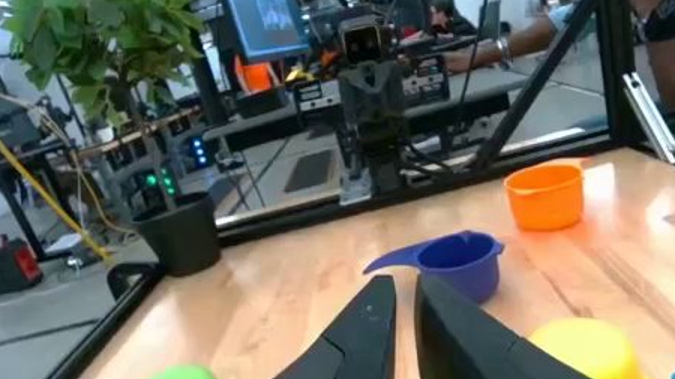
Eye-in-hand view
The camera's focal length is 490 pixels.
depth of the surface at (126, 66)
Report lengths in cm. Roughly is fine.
Estimated at 62 cm.
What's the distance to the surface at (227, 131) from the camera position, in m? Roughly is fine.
1.20 m.
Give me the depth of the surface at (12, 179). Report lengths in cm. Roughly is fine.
I'd estimate 402 cm.
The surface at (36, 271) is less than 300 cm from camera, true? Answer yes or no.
no
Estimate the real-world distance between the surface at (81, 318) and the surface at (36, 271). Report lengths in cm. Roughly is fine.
They're about 123 cm apart.
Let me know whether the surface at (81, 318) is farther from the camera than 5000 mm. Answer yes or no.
no
